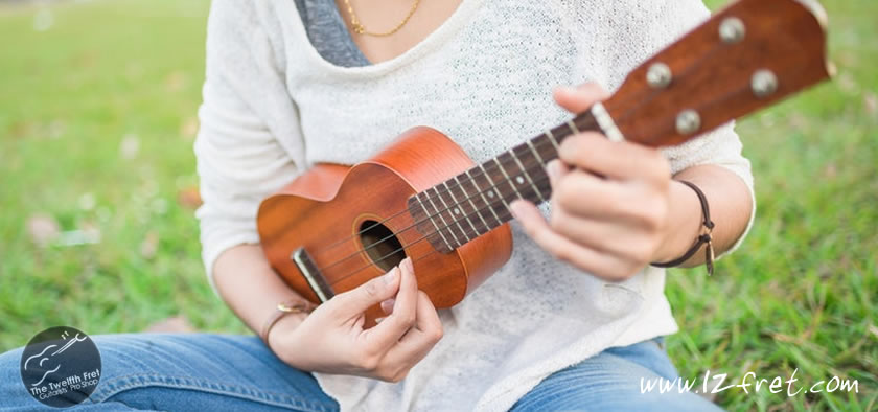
**Question:** Does the braided bracelet located at <700, 237> fit in 3 centimeters of space side to side?
**Answer:** nope

**Question:** Before I go further, how long is the ukulele body? Answer in a sentence.
**Answer:** Measured along its longest side, the ukulele body is about 24.8 centimeters.

**Question:** Between the ukulele bridge and the braided bracelet located at <700, 237>, which is at greater depth? Answer in a sentence.
**Answer:** Of the ukulele bridge and the braided bracelet located at <700, 237>, the one sitting further away is the ukulele bridge.

**Question:** the ukulele body or the ukulele neck nearer to camera
Answer in a sentence.
**Answer:** Measured from the camera, the closer of the ukulele body and the ukulele neck is the ukulele neck.

**Question:** How long is it, the ukulele neck? Answer in a sentence.
**Answer:** The estimated length of the ukulele neck is 18.5 centimeters.

**Question:** What distance separates the braided bracelet located at <700, 237> from the ukulele bridge located at <312, 275>? Answer in a sentence.
**Answer:** The vector from the braided bracelet located at <700, 237> to the ukulele bridge located at <312, 275> has a length of 43.5 centimeters.

**Question:** is the ukulele body over 30 centimeters wide
**Answer:** nope

